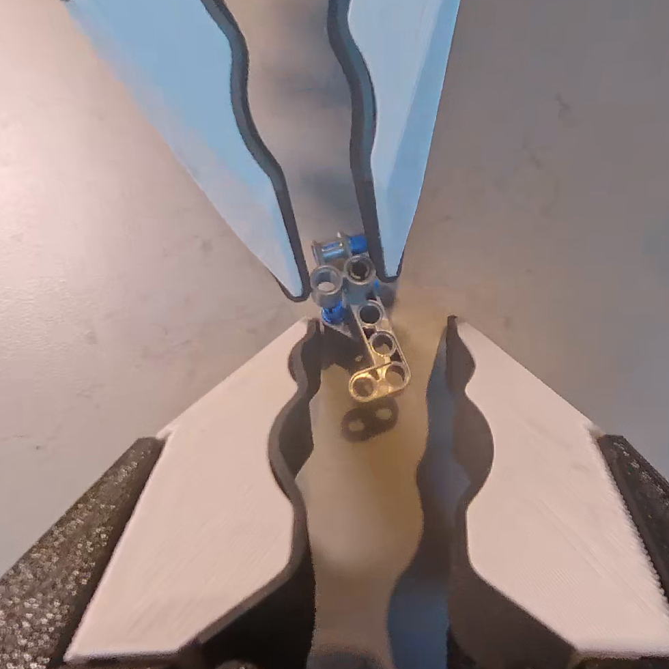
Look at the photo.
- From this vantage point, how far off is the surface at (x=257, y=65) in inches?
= 7
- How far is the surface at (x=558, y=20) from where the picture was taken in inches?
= 7
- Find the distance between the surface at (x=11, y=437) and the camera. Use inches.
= 6
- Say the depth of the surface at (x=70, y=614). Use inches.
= 3
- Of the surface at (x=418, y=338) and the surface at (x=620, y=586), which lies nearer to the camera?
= surface at (x=620, y=586)
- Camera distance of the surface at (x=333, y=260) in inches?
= 5
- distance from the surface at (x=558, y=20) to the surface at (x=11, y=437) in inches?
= 8
